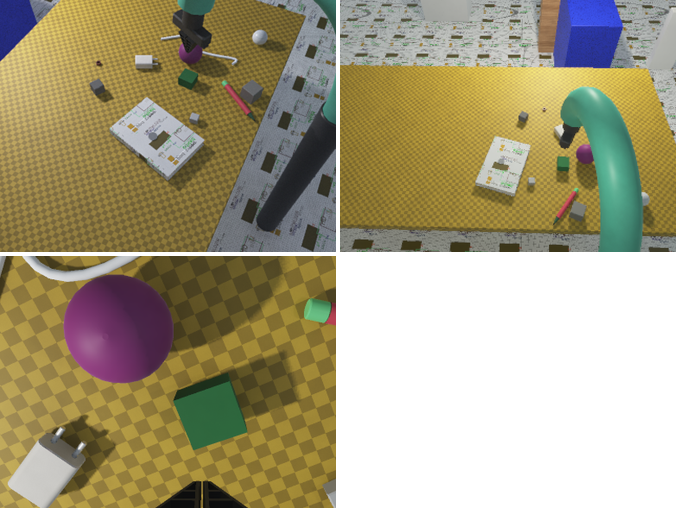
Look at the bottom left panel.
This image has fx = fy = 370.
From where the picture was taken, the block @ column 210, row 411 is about 250 millimeters away.
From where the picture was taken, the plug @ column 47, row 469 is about 283 millimeters away.
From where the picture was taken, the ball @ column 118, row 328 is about 206 millimeters away.
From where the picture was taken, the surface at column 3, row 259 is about 269 millimeters away.
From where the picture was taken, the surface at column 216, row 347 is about 268 millimeters away.
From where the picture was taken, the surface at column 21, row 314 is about 280 millimeters away.
